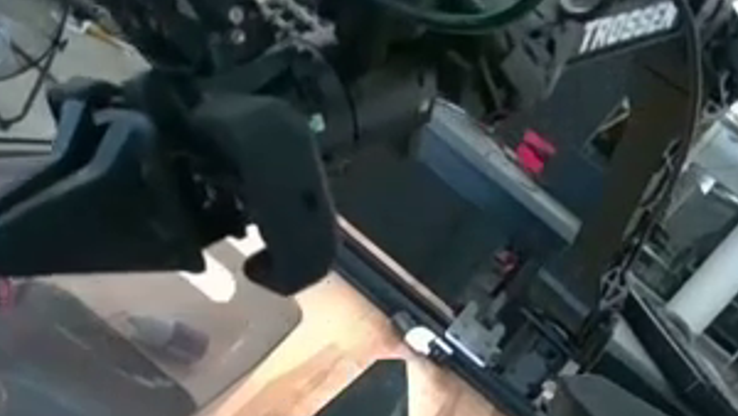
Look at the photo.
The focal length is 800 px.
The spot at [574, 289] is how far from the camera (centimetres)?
72.6 cm from the camera.
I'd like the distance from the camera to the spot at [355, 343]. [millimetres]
649 mm from the camera.
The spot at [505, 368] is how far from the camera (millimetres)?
754 mm.
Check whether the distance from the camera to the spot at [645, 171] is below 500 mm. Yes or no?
no
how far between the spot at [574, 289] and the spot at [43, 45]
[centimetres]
Roughly 180.1 cm.
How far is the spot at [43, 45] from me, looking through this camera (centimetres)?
I'd estimate 212.3 cm.
